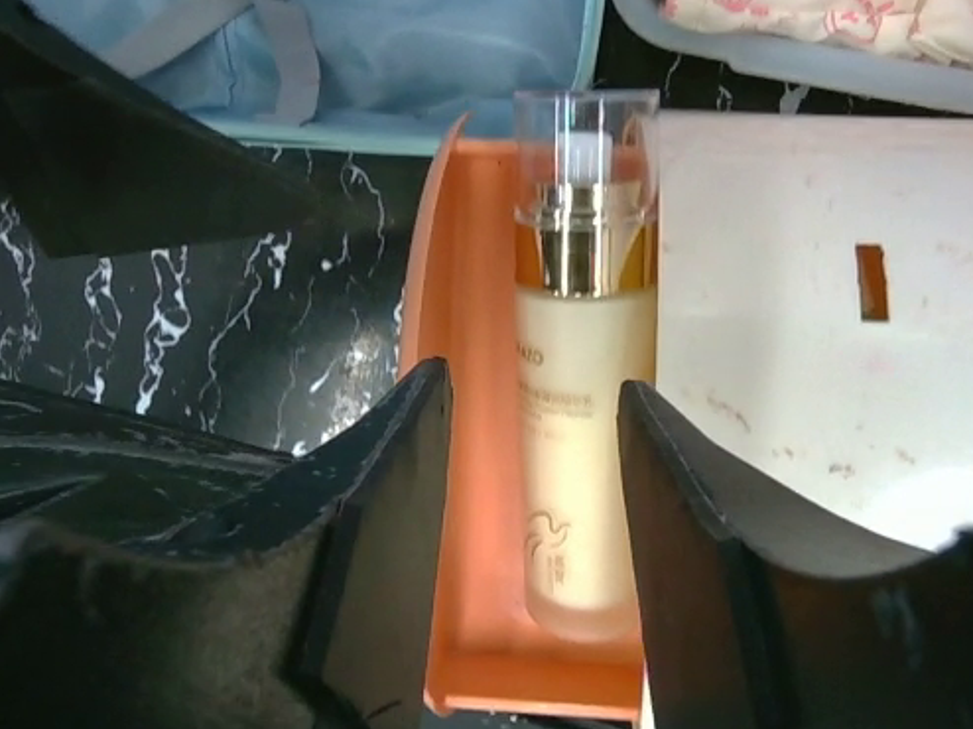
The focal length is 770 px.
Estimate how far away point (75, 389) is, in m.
0.501
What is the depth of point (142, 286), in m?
0.489
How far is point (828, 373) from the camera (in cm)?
19.6
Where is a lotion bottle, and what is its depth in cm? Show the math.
Pixel: (587, 203)
Opposite edges: (586, 93), (586, 641)
Size in the image = 641 - 93 = 548 px
Real size ~ 16.6 cm
Distance = focal length * real size / size in the image = 770 * 16.6 / 548 = 23.3 cm
